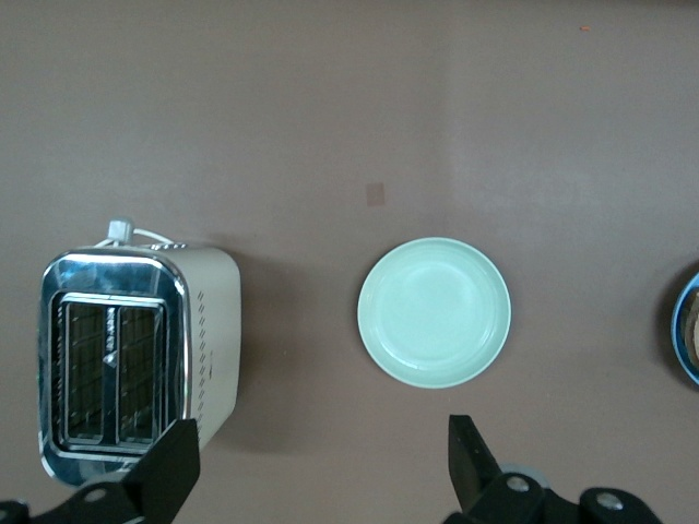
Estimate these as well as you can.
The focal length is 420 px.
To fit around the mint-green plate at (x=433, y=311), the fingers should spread 19.9cm.
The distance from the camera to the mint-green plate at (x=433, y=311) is 56.7cm.
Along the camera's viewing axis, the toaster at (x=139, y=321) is 42.6cm out.
